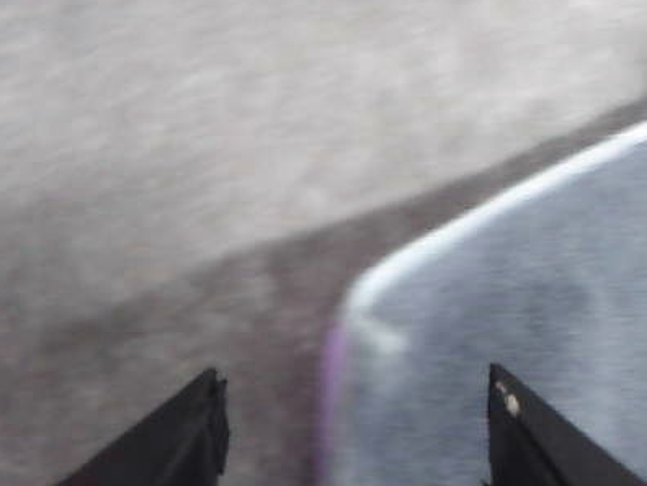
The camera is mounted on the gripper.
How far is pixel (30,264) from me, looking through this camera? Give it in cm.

12.9 cm

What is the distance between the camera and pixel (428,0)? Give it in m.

0.181 m

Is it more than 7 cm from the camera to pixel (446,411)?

Yes

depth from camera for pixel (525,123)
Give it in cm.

19.0 cm

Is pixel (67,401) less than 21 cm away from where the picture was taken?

Yes

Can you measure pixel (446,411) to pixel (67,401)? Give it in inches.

3.1 in

